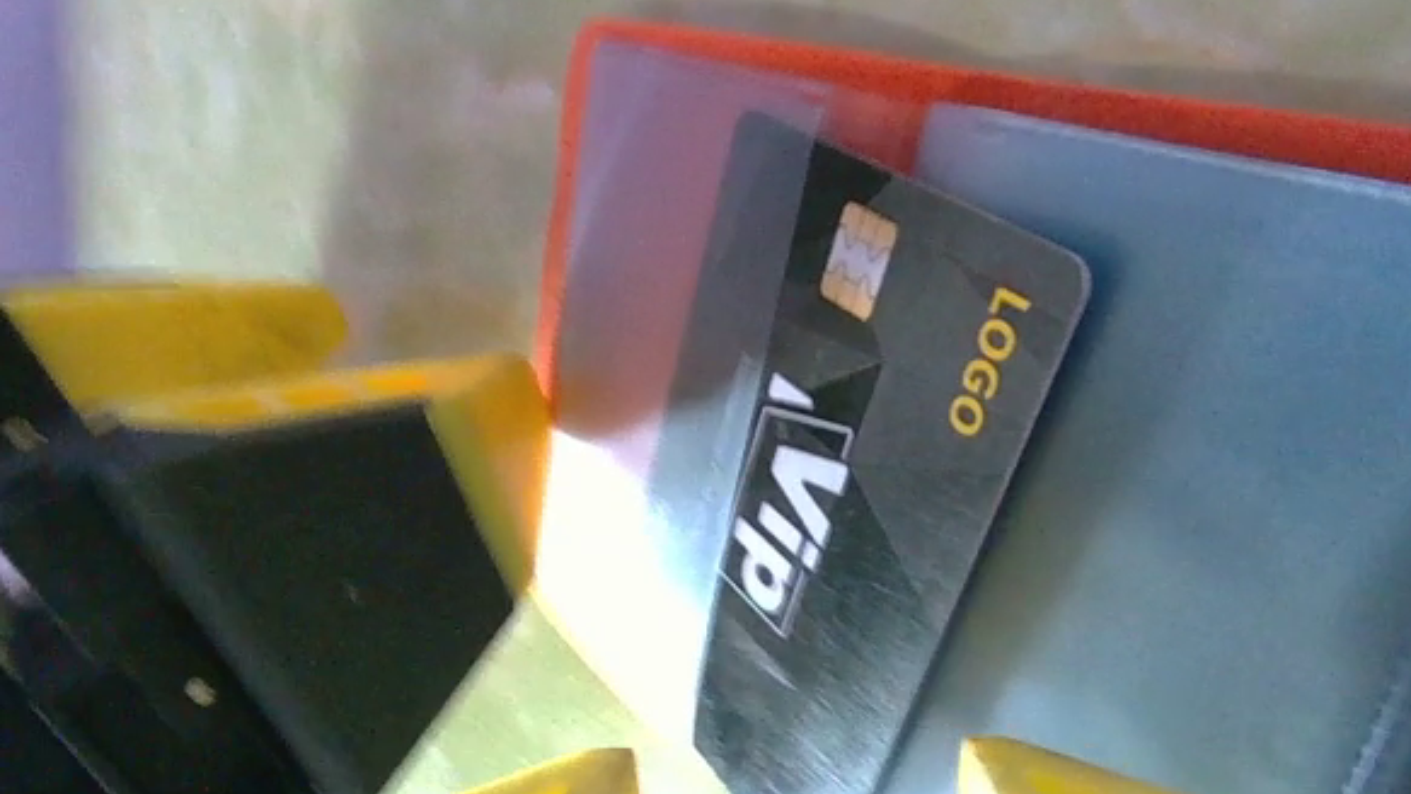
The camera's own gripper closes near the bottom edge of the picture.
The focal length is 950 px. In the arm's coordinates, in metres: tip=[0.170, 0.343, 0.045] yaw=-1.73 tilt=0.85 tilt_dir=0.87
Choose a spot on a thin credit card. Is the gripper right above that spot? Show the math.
Thin credit card: pixel (911, 332)
Going straight down, the gripper lands at: (939, 724)
Gap right in the picture ≈ 0.001 m
Gap up in the picture ≈ 0.046 m
Picture right, in the arm's axes = (cos(yaw), sin(yaw)) = (cos(-1.73), sin(-1.73)) = (-0.159, -0.987)
Picture up, in the arm's axes = (-sin(yaw), cos(yaw)) = (0.987, -0.159)
Move = gap right × picture right + gap up × picture up = 0.001 × (-0.159, -0.987) + 0.046 × (0.987, -0.159) = (0.045, -0.008) m
Target = tip + move = (0.170, 0.343) + (0.045, -0.008) = (0.215, 0.335) m
Length of the move = √(0.045² + (-0.008)²) = 0.046 m
Lined up (within 0.02 m)? 0.046 ≥ 0.02, so no
